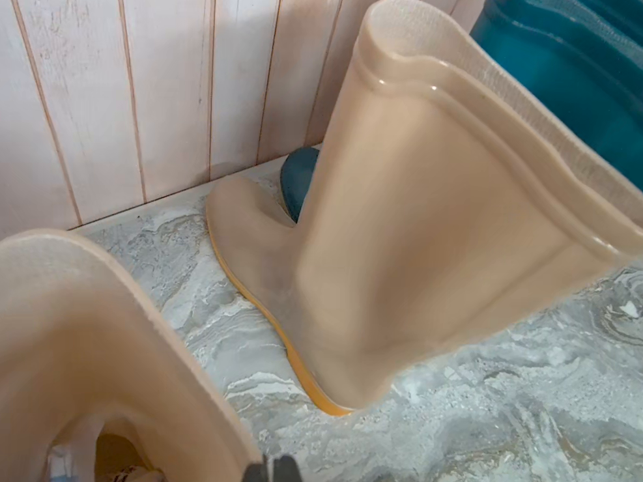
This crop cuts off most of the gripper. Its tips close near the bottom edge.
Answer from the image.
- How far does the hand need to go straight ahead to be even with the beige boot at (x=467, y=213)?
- 12.1 cm.
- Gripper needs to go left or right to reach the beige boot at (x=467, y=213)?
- Right.
